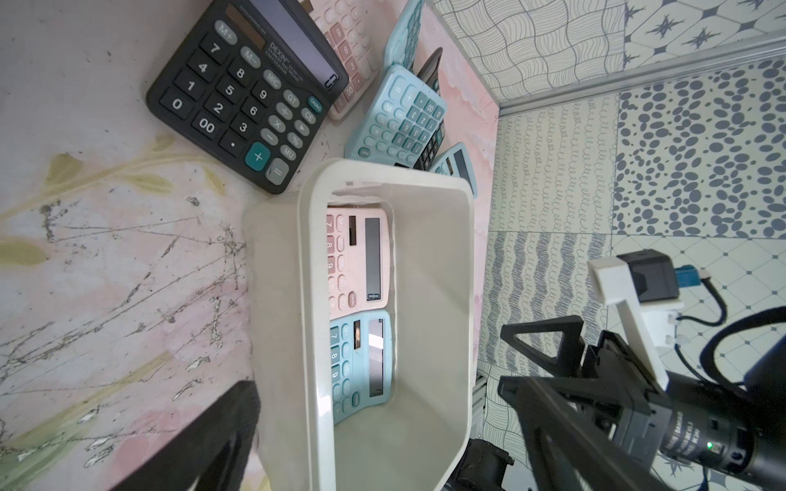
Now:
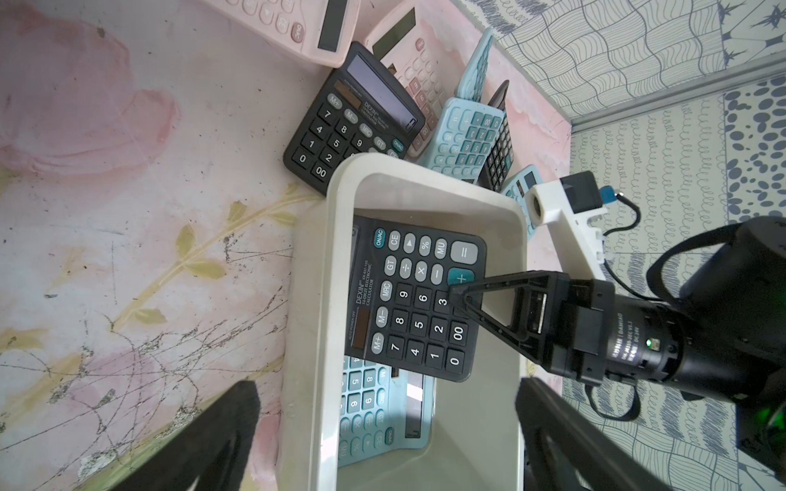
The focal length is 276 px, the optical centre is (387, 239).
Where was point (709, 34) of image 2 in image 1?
[615, 34]
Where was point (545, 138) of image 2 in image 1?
[475, 117]
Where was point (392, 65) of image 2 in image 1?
[307, 1]
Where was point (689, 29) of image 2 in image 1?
[601, 26]
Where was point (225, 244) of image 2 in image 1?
[45, 215]
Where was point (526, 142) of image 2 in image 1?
[457, 119]
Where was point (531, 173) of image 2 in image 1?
[460, 151]
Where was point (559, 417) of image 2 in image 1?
on the gripper
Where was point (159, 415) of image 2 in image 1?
out of view
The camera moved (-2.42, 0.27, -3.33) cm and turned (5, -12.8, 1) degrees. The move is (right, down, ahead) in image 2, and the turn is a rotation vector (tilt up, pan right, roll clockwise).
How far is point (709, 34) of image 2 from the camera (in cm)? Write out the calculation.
In image 1: (615, 34)
Lens distortion: small, but non-square pixels can throw off triangulation
Depth ~ 49.6 cm
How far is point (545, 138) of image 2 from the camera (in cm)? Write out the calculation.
In image 1: (475, 117)
Lens distortion: small
Without the rotation = (475, 117) rotated by (-5, 12.8, -1) degrees = (542, 132)
Disparity in y = 132 - 138 = -6 px, too small to triangulate
Depth ~ 64.0 cm
